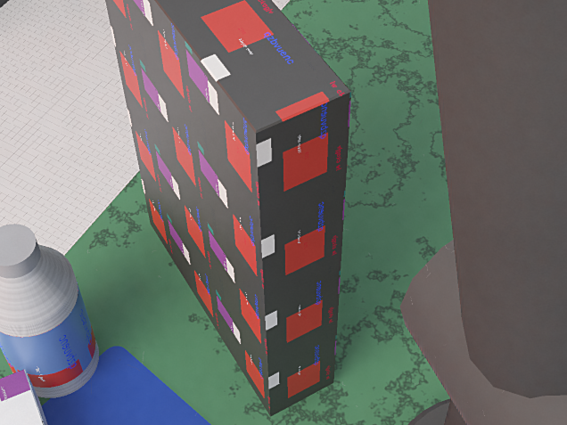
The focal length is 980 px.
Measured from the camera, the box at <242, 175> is 46.9 centimetres away.
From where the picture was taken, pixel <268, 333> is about 56.1 centimetres away.
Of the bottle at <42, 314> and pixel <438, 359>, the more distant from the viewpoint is the bottle at <42, 314>.
